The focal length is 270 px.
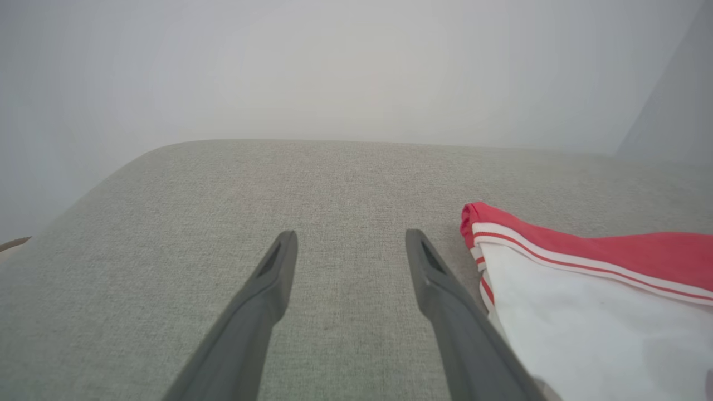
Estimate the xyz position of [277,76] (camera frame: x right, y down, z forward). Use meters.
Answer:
(-0.158, -0.239, 0.559)

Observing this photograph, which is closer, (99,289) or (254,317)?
(254,317)

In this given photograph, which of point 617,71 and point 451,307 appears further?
point 617,71

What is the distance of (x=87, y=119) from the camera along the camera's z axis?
613 mm

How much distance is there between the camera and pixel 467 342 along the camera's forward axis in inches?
2.47

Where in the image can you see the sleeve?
(584, 312)

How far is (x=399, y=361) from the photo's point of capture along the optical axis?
159 millimetres

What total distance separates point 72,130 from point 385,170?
0.78 m

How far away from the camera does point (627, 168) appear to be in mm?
356

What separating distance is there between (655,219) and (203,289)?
0.42 meters

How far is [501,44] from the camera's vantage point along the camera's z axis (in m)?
0.53

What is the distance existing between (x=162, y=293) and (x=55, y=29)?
679 mm

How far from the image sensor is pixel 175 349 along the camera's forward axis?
16.3 centimetres

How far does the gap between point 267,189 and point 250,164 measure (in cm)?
7.4

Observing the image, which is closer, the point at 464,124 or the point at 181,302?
the point at 181,302

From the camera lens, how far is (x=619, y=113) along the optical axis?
0.60 meters

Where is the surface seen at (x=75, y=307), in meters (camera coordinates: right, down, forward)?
(-0.202, 0.083, 0.187)

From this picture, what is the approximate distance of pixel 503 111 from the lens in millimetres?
601
